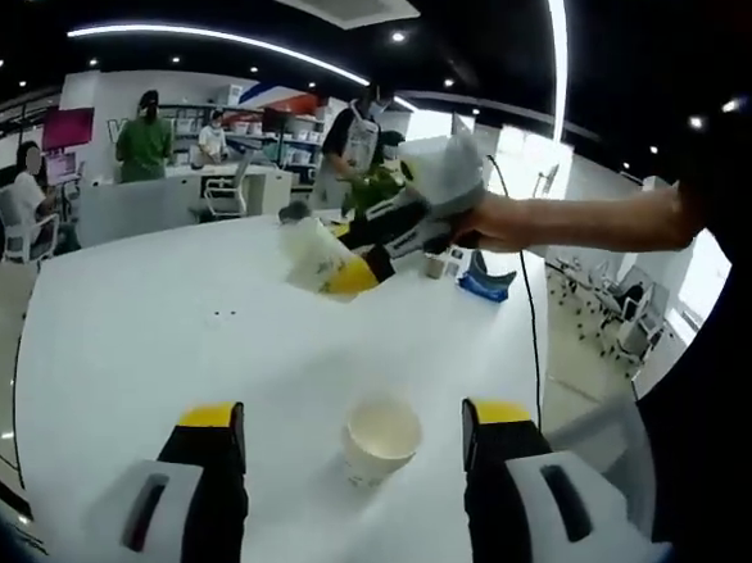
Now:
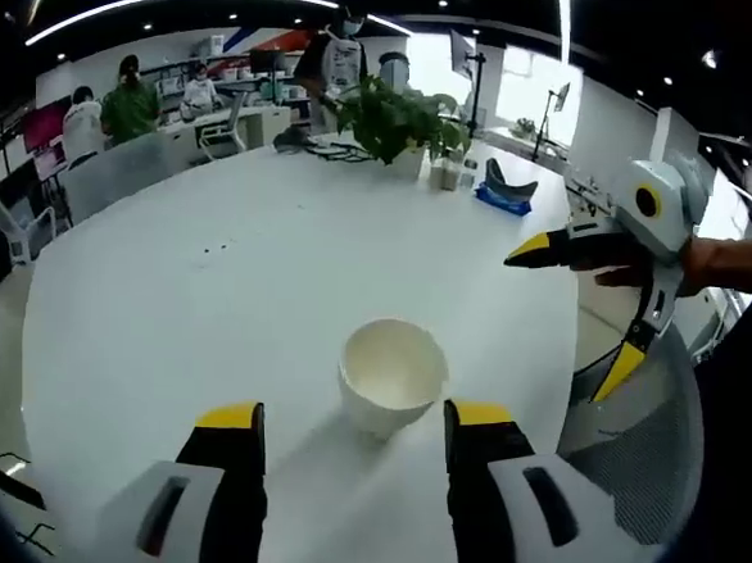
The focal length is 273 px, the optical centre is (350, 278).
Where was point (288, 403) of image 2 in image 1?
[292, 452]
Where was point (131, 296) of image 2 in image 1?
[143, 338]
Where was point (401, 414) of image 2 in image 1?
[389, 463]
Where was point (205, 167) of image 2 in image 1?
[214, 225]
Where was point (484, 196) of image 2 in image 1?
[466, 285]
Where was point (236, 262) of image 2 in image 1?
[246, 327]
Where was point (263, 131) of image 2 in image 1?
[264, 192]
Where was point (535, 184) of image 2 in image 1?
[514, 273]
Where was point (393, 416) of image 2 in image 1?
[383, 464]
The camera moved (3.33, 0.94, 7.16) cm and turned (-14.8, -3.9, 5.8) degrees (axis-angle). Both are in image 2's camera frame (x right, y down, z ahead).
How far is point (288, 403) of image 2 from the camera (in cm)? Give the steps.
Match in image 1: (292, 452)
Lens distortion: too large to triangulate
Estimated depth ~ 25.7 cm
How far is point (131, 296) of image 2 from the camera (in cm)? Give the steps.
Match in image 1: (143, 338)
Lens distortion: too large to triangulate
Estimated depth ~ 34.7 cm
